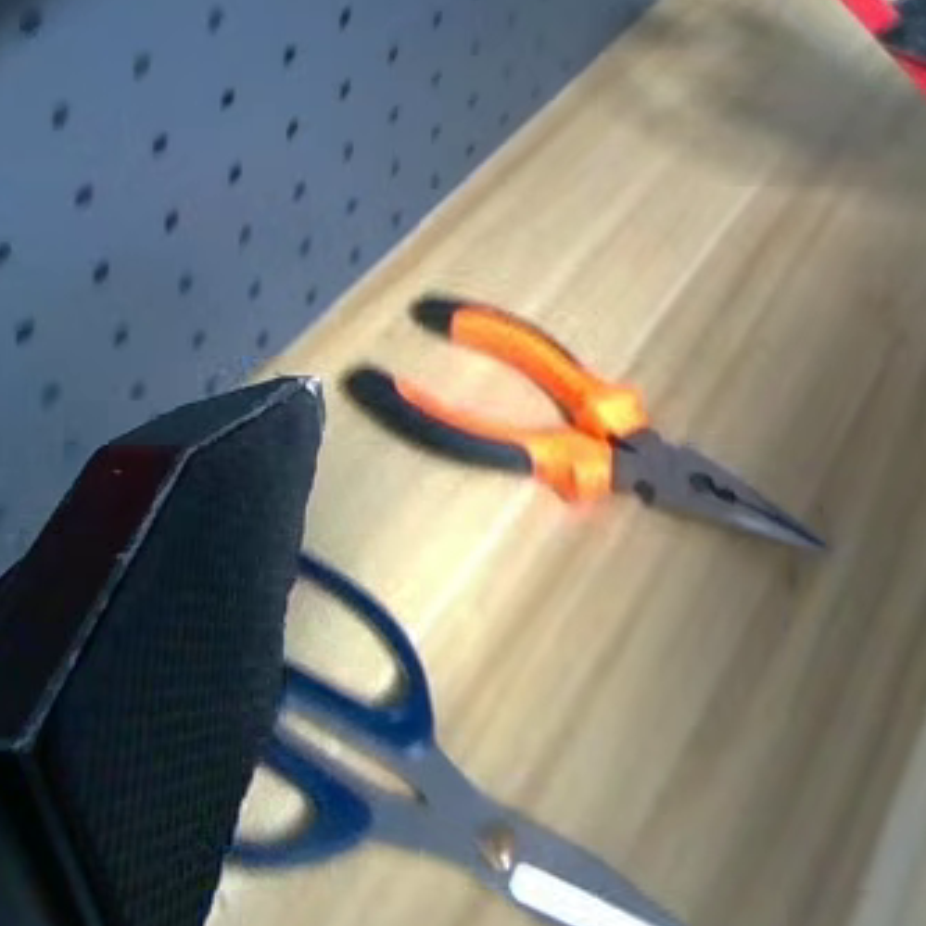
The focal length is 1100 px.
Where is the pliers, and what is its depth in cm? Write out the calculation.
Pixel: (607, 451)
Edges: (570, 500), (616, 384)
Size in the image = sqrt((616 - 570)**2 + (500 - 384)**2) = 125 px
Physical size ~ 4.2 cm
Distance from the camera = focal length * physical size / size in the image = 1100 * 4.2 / 125 = 37.0 cm
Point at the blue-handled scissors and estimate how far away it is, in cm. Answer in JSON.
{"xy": [451, 824], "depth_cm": 27.5}
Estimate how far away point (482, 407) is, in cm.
36.5
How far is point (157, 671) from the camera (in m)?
0.069
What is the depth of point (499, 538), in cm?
33.4
